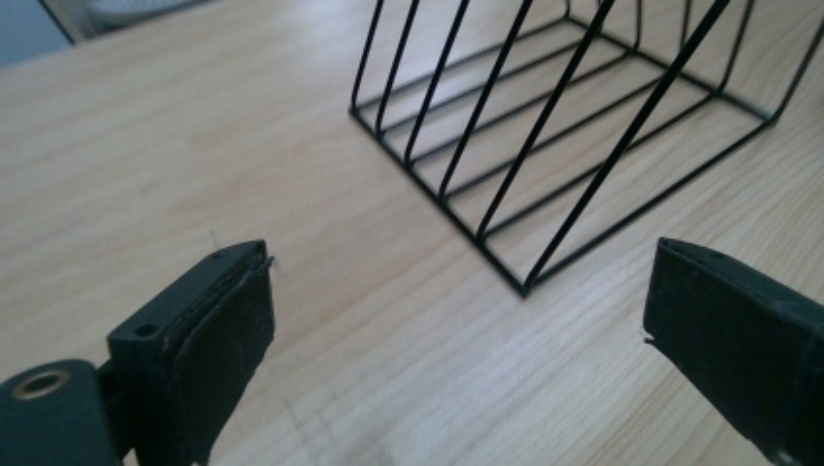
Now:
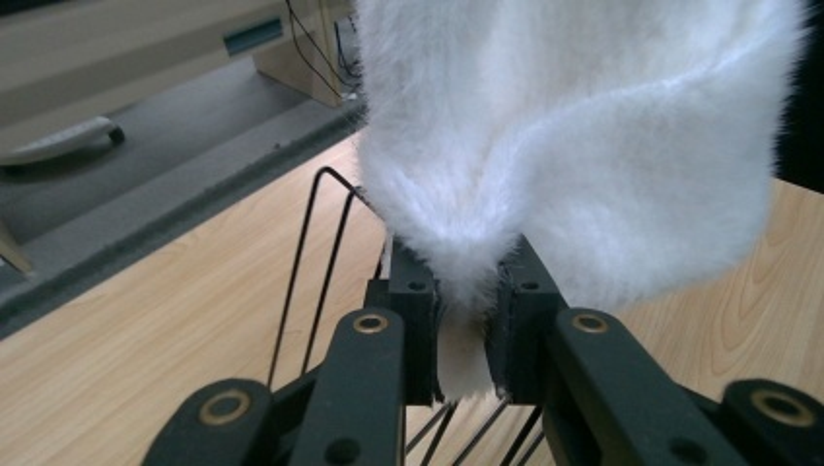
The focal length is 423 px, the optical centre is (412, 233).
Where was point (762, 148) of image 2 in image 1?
out of view
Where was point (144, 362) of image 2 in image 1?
[227, 65]
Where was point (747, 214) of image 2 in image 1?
out of view
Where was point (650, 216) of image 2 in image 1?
out of view
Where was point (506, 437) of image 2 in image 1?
[653, 165]
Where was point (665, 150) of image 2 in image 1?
out of view
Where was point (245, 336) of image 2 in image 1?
[337, 54]
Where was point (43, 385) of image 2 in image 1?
[129, 72]
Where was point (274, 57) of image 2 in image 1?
out of view
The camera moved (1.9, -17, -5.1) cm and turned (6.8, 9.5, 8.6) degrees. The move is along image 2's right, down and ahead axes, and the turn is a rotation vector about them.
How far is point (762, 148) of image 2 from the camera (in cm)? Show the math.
Match in image 1: out of view, so can't triangulate
Estimated depth ≈ 11.6 cm
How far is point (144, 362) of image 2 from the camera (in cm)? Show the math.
Match in image 1: (227, 65)
Lens distortion: small
Corrected for the turn = (227, 65) rotated by (-6.8, -9.5, -8.6) degrees = (124, 144)
Shift in y = 144 - 362 = -218 px
Pixels from centre = 144 - 233 = -89 px
Depth = (focal length × move down - pixels from centre × move ahead) / shift = (423 × (-17) - (-89) × (-5.1)) / (-218) = (-7191 - 453.9) / (-218) = -7644.9 / (-218) = 35.1 cm
